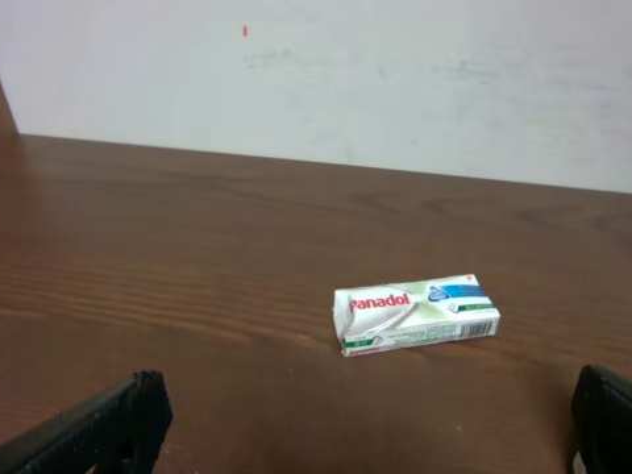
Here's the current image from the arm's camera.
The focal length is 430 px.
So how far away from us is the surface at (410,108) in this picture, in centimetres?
55.2 cm.

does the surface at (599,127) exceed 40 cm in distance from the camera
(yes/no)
Yes.

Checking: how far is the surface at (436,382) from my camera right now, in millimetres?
294 mm.

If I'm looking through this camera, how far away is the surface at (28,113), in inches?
26.2 in.

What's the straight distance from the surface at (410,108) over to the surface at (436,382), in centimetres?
37.6 cm.

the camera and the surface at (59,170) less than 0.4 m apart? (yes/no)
No.

